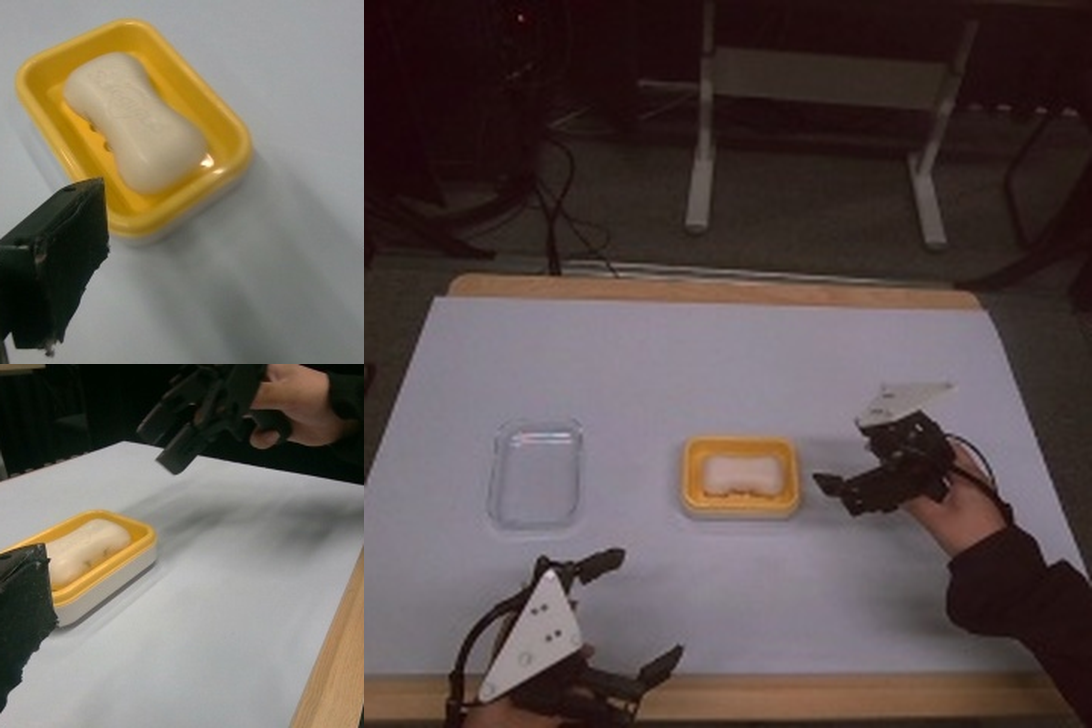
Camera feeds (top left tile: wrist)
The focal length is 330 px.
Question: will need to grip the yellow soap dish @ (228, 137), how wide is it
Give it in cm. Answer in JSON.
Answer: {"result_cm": 9.3}

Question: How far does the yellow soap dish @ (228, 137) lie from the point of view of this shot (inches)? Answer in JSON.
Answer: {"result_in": 7.5}

